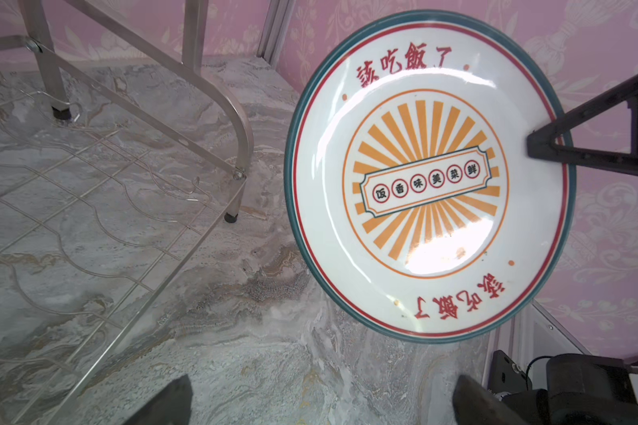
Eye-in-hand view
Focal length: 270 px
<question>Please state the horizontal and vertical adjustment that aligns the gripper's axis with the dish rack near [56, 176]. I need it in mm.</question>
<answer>Left by 286 mm, up by 11 mm.</answer>
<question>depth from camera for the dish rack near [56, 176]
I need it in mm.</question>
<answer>Around 290 mm.</answer>
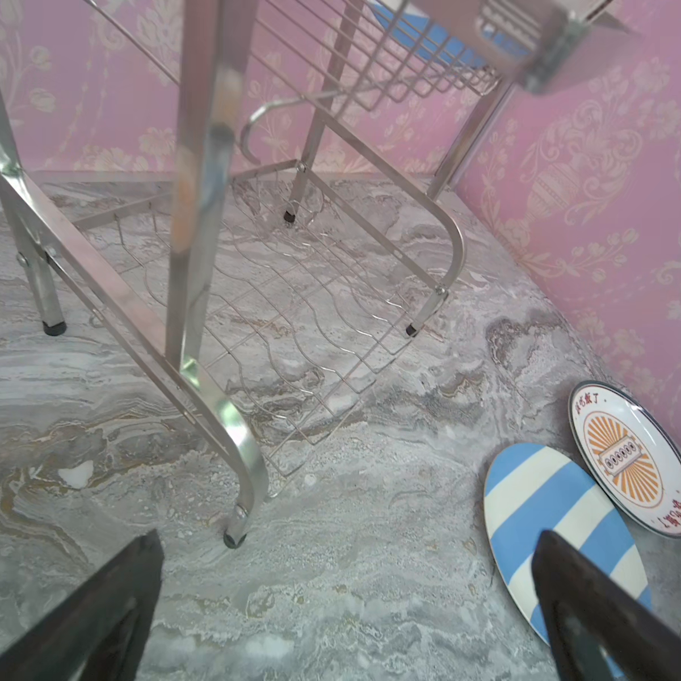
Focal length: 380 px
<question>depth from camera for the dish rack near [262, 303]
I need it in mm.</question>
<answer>Around 438 mm.</answer>
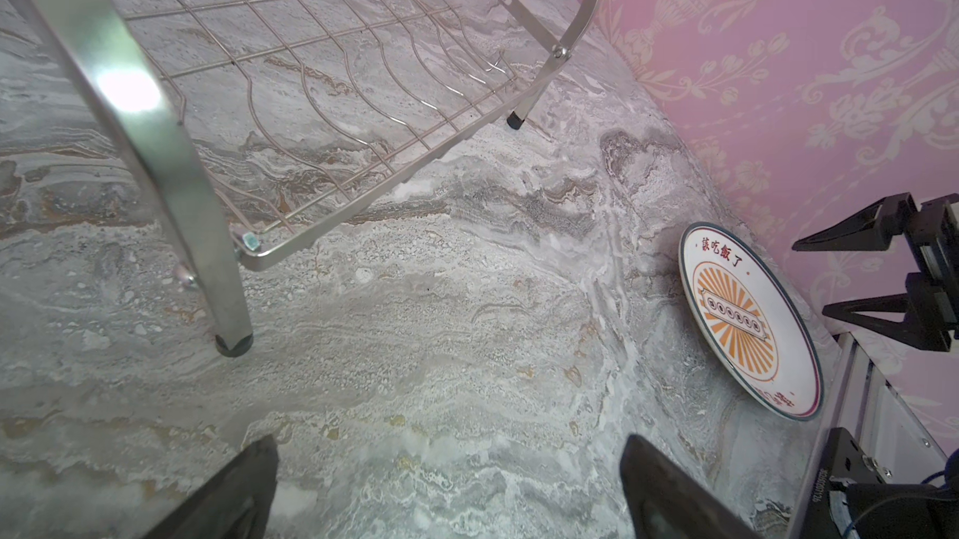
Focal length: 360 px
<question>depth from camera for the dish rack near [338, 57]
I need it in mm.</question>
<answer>Around 303 mm.</answer>
